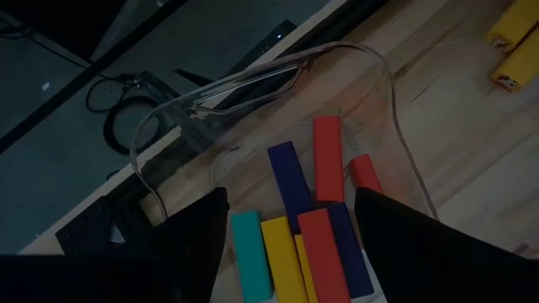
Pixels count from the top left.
<question>is the red block at (315,224) too far away for the fingertips if they can only reach 61 millimetres? True or false?</question>
<answer>true</answer>
<question>Left or right: which lateral move takes the gripper away from the teal bar at (257,289)?</question>
<answer>right</answer>
<question>Is the claw currently positioned right of the red bar at (326,124)? True or false?</question>
<answer>false</answer>
<question>Given the fingertips' 300 millimetres straight-line range, does the larger blue block at (295,190) lie out of range? True or false?</question>
<answer>false</answer>
